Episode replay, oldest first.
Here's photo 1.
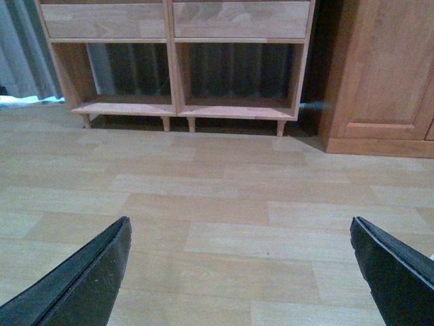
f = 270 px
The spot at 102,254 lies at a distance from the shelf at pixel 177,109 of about 132.6 cm.
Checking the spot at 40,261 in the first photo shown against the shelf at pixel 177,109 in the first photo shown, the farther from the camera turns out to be the shelf at pixel 177,109 in the first photo shown.
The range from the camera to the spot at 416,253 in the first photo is 7.6 cm.
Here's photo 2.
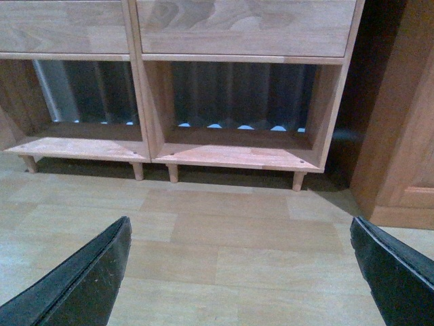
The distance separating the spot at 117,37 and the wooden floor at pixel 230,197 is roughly 60.1 cm.
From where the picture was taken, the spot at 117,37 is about 74.6 cm away.
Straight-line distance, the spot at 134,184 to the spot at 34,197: 34.6 cm.
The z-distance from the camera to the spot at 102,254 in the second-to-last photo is 7.9 cm.
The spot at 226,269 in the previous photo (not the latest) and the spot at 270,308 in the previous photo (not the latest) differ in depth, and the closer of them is the spot at 270,308 in the previous photo (not the latest).
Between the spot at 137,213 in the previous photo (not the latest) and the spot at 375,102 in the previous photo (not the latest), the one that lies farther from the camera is the spot at 375,102 in the previous photo (not the latest).
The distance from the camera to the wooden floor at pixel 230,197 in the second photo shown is 94.3 cm.
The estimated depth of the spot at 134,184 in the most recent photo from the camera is 100.7 cm.
